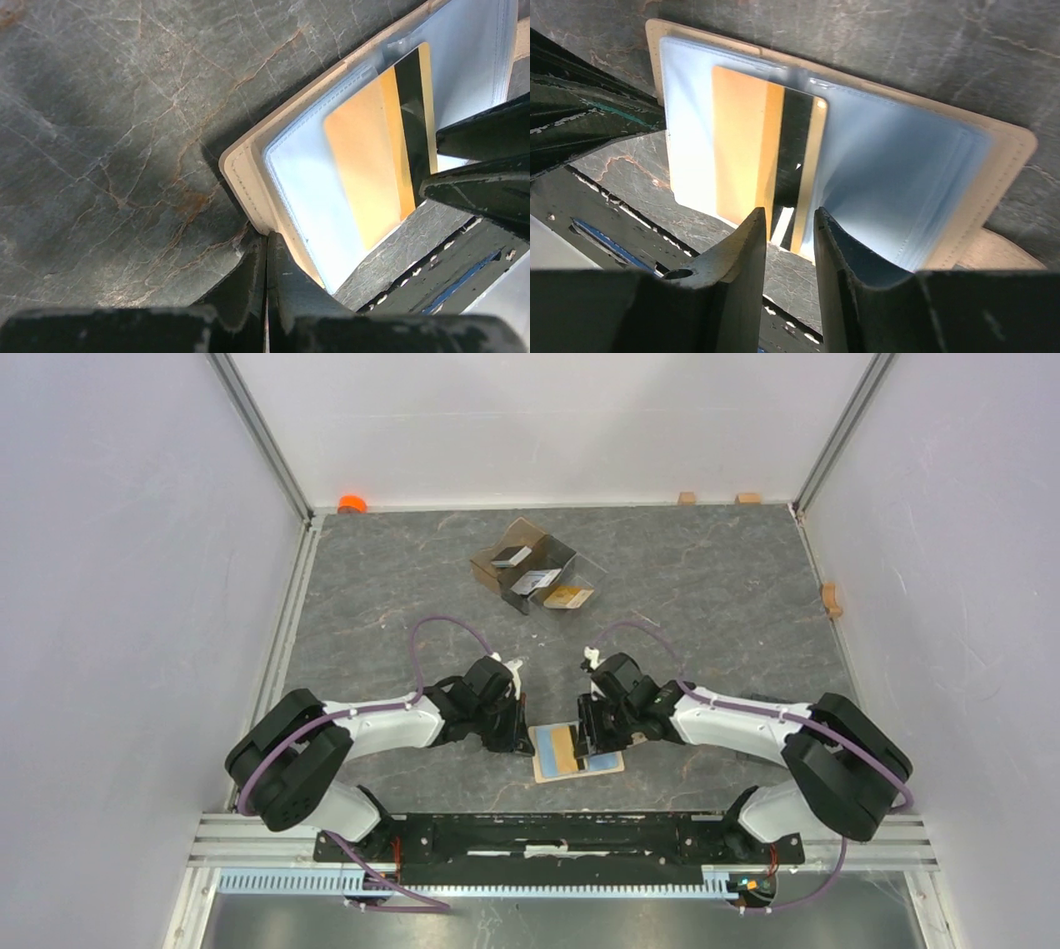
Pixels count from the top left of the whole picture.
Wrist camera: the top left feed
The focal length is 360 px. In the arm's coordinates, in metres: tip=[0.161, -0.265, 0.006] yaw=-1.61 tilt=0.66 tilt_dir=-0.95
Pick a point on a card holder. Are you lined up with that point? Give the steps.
Card holder: at (304, 191)
Where the gripper would land if lowered vertically: (262, 237)
Offset right in the picture ~ 0.012 m
Offset up in the picture ~ 0.023 m
Picture right, in the arm's axes = (cos(yaw), sin(yaw)) = (cos(-1.61), sin(-1.61)) = (-0.039, -0.999)
Picture up, in the arm's axes = (-sin(yaw), cos(yaw)) = (0.999, -0.039)
Move = offset right * picture right + offset up * picture up = 0.012 * (-0.039, -0.999) + 0.023 * (0.999, -0.039) = (0.023, -0.013) m
Target = tip + move = (0.161, -0.265) + (0.023, -0.013) = (0.184, -0.278) m
Length of the move = sqrt(0.023**2 + (-0.013)**2) = 0.026 m
Lined up (within 0.02 m)? 0.026 >= 0.02, so no
